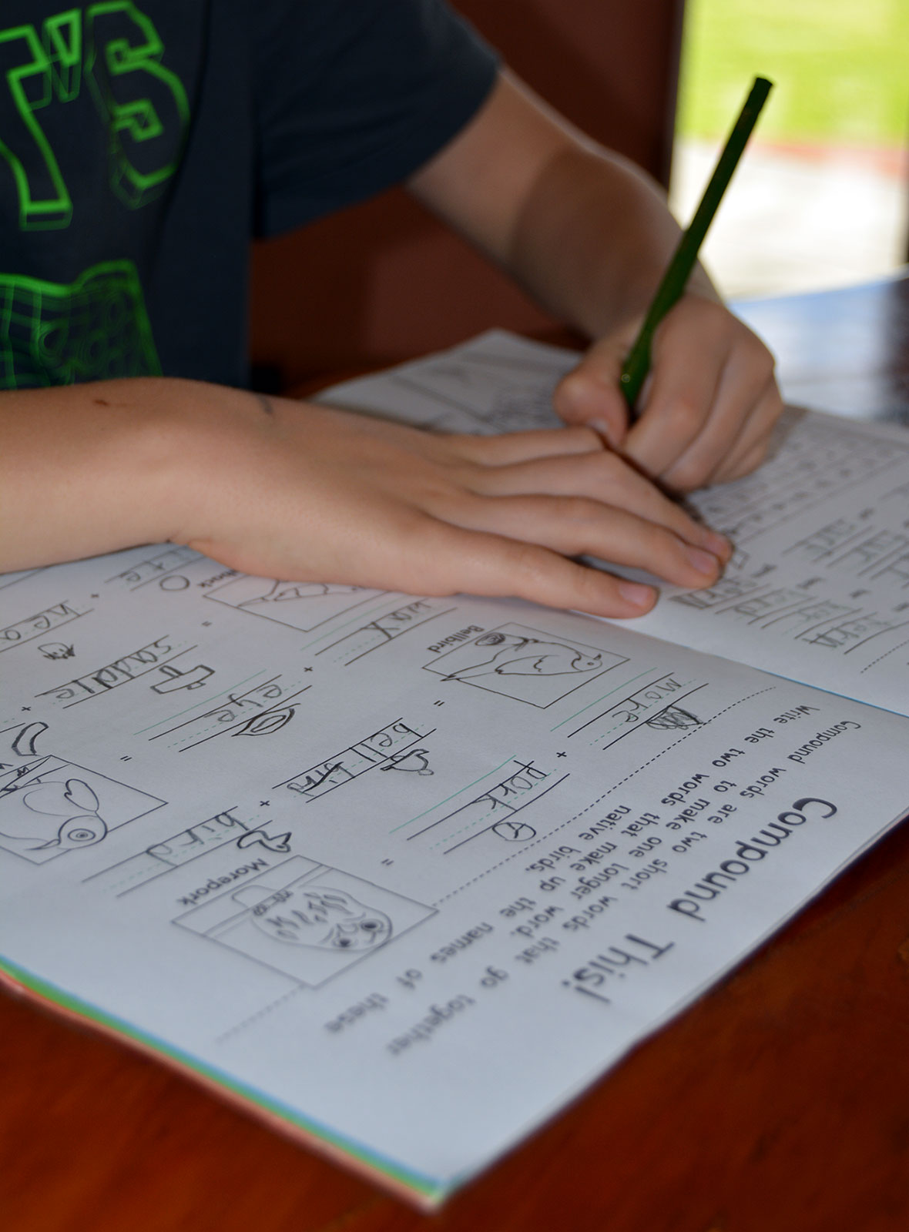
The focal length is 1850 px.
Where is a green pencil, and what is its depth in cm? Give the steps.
Pixel: (691, 243)
Opposite edges: (625, 398), (765, 78)
Size in the image = √((765 - 625)² + (398 - 78)²) = 349 px
True size ≈ 11.5 cm
Distance from the camera = focal length · true size / size in the image = 1850 · 11.5 / 349 = 61.0 cm
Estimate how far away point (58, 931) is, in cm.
40.2
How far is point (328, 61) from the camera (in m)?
0.755
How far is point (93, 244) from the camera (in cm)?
66.1
